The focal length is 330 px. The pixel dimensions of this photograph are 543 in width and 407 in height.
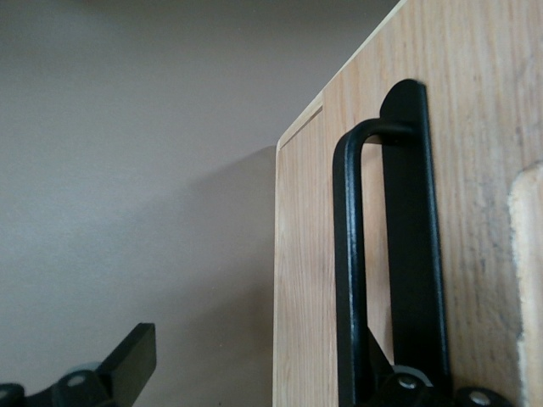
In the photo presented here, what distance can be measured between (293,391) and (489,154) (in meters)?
0.269

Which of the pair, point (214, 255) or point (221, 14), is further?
point (221, 14)

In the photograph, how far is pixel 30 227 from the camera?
312mm

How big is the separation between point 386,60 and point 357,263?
0.107m

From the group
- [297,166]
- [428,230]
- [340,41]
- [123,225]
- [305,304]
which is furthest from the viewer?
[340,41]

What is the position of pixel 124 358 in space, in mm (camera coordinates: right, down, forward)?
(-54, 55, 119)

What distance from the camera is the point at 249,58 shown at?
39.3 centimetres

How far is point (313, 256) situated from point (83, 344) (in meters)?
0.239

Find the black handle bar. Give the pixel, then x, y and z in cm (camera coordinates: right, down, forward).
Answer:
(348, 255), at (2.5, 1.6, 11.3)

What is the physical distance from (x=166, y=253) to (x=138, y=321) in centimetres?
7.3

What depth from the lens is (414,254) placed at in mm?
127

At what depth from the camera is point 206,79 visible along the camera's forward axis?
376 mm

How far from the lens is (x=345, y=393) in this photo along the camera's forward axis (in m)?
0.110

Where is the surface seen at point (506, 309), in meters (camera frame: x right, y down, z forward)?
(0.068, 0.030, 0.095)

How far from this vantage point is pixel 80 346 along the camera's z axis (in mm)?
313

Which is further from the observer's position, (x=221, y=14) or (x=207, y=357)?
(x=221, y=14)

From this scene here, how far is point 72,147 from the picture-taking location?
0.330 meters

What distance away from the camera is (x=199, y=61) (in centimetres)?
37.6
